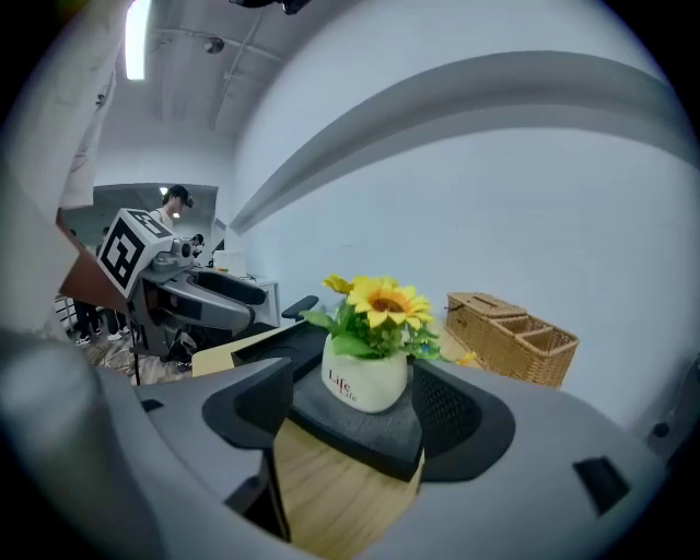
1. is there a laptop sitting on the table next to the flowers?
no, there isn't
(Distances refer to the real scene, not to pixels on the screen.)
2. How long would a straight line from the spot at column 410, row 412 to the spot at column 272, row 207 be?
About 61.2 inches, straight-line.
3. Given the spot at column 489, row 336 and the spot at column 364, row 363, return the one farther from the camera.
The more distant is the spot at column 489, row 336.
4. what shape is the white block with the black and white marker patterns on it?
it's shaped like a cube.
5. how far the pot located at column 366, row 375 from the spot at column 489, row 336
Roughly 9.7 inches in a straight line.
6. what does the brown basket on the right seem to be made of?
woven wicker or rattan
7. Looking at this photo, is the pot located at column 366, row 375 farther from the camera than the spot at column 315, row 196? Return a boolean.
false
